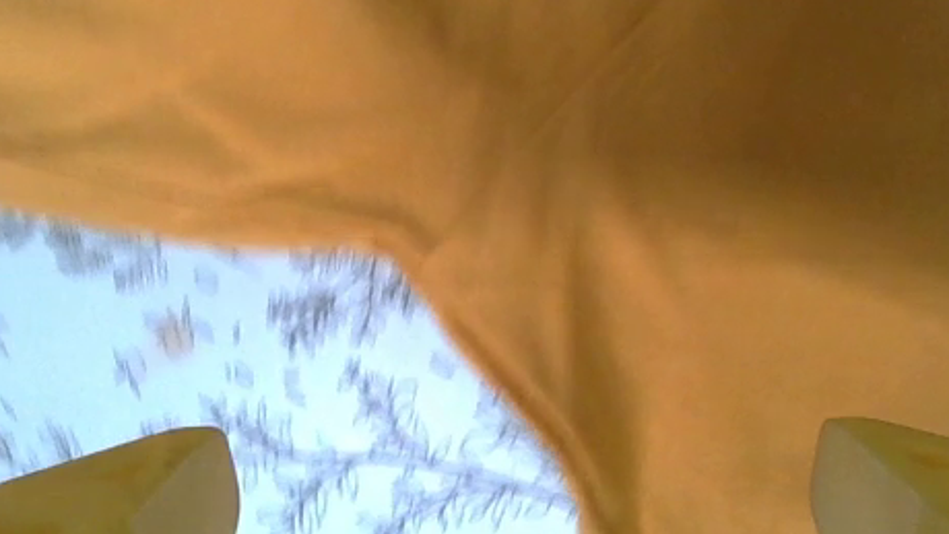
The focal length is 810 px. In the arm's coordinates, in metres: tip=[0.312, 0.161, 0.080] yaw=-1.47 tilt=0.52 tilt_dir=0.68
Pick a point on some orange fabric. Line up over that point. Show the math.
Orange fabric: at (704, 9)
Spot straight below the gripper: (623, 330)
Offset right in the image ≈ 0.016 m
Offset up in the image ≈ 0.061 m
Image right, in the arm's axes = (cos(yaw), sin(yaw)) = (cos(-1.47), sin(-1.47)) = (0.101, -0.995)
Image up, in the arm's axes = (-sin(yaw), cos(yaw)) = (0.995, 0.101)
Move = offset right * image right + offset up * image up = 0.016 * (0.101, -0.995) + 0.061 * (0.995, 0.101) = (0.062, -0.010) m
New position = tip + move = (0.312, 0.161) + (0.062, -0.010) = (0.374, 0.151) m
Distance to move = sqrt(0.062^2 + (-0.010)^2) = 0.063 m
Lined up before the move (within 0.02 m)? 0.063 >= 0.02, so no
